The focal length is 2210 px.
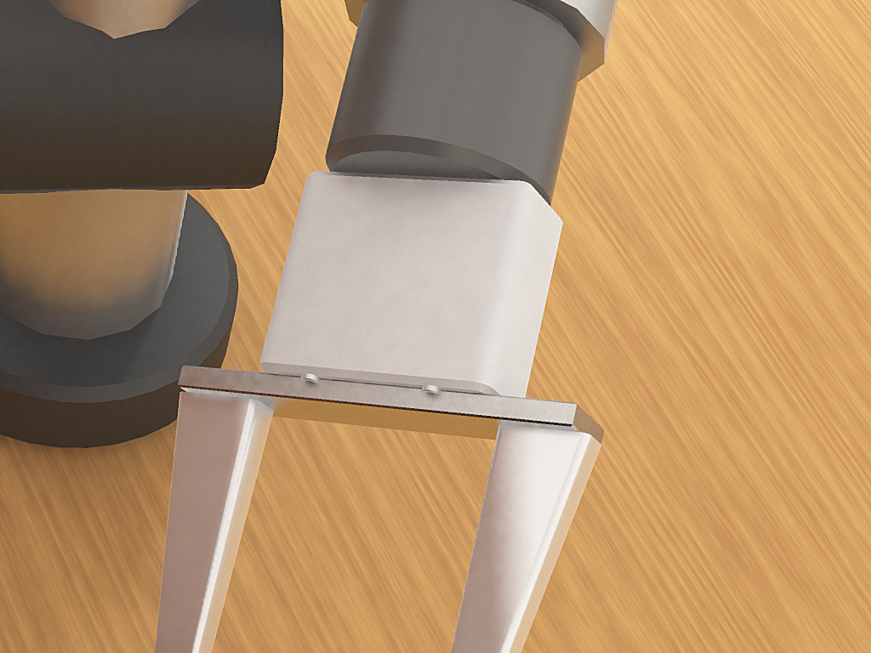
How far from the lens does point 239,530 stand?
0.561 m

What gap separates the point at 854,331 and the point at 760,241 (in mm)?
57

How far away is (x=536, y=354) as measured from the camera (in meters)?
0.875

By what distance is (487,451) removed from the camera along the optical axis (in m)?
0.839

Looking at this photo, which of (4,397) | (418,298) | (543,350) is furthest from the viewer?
(543,350)

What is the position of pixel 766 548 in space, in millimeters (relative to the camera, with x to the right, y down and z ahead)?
(126, 84, 837)

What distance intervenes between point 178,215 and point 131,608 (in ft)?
0.451

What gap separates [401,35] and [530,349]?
0.281 feet

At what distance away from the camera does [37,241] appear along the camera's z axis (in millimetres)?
751

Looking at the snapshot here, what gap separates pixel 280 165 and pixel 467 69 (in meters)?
0.369

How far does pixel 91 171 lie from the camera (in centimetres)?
70.7

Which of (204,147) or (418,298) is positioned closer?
(418,298)

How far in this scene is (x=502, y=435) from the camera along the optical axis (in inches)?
20.96

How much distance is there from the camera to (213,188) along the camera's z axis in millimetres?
745

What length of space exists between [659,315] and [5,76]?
0.326 metres

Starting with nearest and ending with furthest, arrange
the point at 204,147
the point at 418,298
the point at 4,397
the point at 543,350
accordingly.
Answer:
the point at 418,298, the point at 204,147, the point at 4,397, the point at 543,350

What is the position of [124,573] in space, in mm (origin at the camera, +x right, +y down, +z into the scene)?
(-109, 86, 771)

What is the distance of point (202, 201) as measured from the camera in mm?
890

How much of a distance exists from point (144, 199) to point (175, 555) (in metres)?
0.211

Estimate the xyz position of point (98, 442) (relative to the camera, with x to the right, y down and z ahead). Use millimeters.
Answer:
(-122, 42, 796)

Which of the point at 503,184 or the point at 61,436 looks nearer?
the point at 503,184

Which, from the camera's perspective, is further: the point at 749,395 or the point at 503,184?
the point at 749,395

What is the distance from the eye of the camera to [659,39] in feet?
3.321
